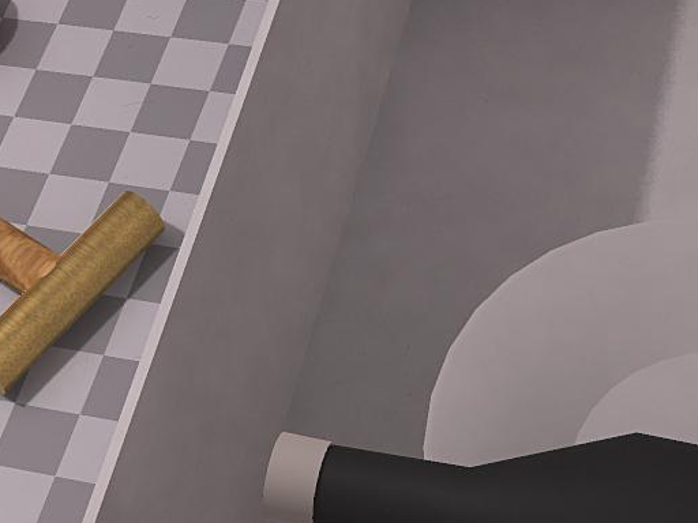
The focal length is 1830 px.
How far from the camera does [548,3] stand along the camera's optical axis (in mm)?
927

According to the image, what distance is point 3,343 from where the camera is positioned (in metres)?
0.821

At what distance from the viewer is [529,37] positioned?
915 mm

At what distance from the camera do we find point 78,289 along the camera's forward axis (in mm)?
838

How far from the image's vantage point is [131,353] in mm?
840

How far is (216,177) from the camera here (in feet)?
2.208

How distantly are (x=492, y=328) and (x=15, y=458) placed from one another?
252mm

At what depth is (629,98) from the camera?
2.900 feet

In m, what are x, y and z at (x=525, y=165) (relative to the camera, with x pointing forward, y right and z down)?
(0.869, 0.084, -0.046)

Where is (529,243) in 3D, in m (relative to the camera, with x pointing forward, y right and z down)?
(0.842, 0.083, -0.008)

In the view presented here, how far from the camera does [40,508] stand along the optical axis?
798 millimetres

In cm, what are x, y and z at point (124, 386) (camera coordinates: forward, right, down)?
(83.0, -10.2, 5.7)

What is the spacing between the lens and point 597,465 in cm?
57.6
